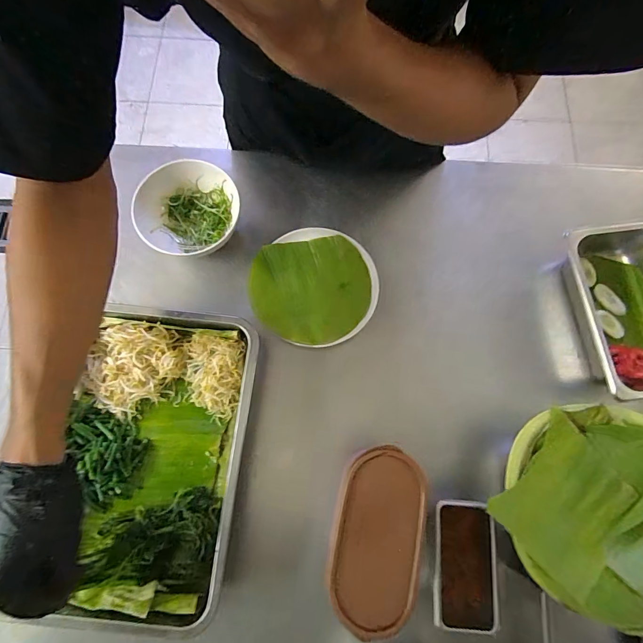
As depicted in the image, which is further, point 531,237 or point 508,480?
point 531,237

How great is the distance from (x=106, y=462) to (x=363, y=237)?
0.52 m

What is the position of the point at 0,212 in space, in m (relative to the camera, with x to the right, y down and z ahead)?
(-1.377, -0.468, 1.543)

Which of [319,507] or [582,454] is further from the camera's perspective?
[319,507]

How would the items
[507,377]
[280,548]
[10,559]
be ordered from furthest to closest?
[507,377], [280,548], [10,559]

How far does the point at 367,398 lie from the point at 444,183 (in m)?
0.40

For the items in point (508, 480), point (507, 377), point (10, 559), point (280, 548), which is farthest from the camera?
point (507, 377)

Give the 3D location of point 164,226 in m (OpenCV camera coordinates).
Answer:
(-0.260, -0.157, 0.595)

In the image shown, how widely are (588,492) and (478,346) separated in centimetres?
23.9

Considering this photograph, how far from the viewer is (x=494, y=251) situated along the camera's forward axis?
626 millimetres

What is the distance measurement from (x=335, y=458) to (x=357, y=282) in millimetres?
277

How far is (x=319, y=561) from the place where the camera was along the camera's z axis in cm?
48.9

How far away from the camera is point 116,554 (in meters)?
0.42

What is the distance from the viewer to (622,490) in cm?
43.0

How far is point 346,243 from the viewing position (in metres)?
0.60

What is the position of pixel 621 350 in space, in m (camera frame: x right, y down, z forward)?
(0.474, 0.047, 0.569)

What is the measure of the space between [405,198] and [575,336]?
1.190 feet

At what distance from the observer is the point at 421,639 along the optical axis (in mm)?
497

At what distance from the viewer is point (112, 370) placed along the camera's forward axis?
1.724 ft

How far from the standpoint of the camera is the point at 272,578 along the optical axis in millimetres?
487

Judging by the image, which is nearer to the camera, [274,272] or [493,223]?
[274,272]

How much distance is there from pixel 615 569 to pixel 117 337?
69.2 centimetres

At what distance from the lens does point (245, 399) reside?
19.08 inches
